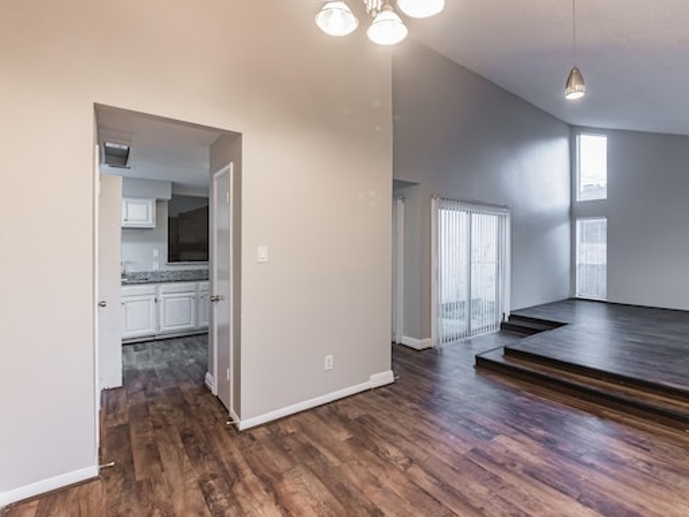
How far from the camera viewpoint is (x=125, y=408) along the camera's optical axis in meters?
3.37

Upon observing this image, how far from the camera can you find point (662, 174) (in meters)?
6.52

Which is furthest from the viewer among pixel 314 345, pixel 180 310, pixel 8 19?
pixel 180 310

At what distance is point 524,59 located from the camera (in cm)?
474

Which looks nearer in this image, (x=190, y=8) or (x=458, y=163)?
(x=190, y=8)

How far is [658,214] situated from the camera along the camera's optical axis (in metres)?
6.61

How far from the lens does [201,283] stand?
576 cm

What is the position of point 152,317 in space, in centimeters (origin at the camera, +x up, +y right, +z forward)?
(-81, -265, 546)

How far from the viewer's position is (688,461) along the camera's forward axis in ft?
7.74

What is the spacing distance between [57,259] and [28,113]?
81 centimetres

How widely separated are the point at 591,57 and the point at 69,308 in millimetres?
5304

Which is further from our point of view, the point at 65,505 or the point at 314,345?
the point at 314,345

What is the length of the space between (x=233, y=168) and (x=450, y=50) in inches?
145

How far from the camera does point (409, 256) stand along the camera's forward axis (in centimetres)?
517

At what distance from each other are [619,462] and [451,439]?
42.6 inches

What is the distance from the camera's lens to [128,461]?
2.58 metres

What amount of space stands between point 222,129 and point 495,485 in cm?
294

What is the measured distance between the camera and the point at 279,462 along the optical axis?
8.25 ft

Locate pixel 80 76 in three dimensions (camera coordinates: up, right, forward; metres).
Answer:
(1.07, -1.54, 2.29)

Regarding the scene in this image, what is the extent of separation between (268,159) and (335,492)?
2.30 metres

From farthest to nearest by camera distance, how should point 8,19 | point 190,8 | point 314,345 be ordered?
point 314,345 → point 190,8 → point 8,19

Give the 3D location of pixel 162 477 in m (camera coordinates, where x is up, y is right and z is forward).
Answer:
(-1.32, -1.09, 2.40)
